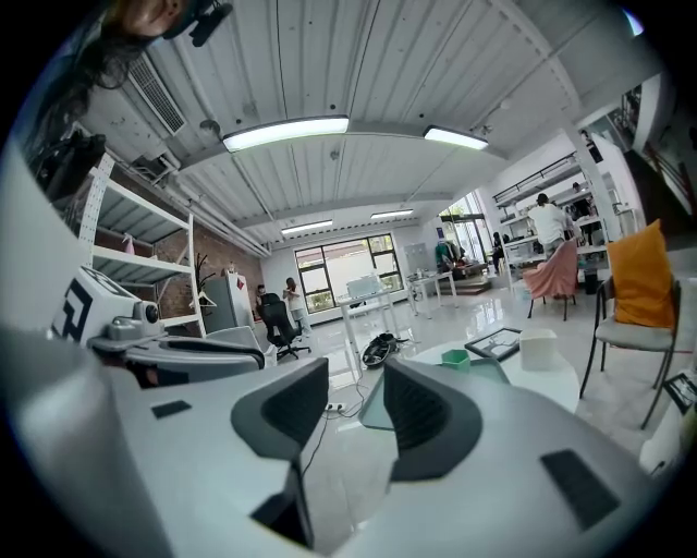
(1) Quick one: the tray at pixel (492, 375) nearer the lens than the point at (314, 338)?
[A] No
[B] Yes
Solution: [B] Yes
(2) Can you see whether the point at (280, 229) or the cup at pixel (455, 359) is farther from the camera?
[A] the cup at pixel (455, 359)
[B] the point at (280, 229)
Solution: [B] the point at (280, 229)
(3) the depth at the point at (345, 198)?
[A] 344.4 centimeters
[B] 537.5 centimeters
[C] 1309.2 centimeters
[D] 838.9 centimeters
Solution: [A] 344.4 centimeters
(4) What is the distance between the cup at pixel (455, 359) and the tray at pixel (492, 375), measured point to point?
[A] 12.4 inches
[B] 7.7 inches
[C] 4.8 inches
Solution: [C] 4.8 inches
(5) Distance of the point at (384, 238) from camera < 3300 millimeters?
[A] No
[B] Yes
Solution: [A] No
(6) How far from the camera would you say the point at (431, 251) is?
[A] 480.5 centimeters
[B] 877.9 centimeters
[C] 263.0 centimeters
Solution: [A] 480.5 centimeters
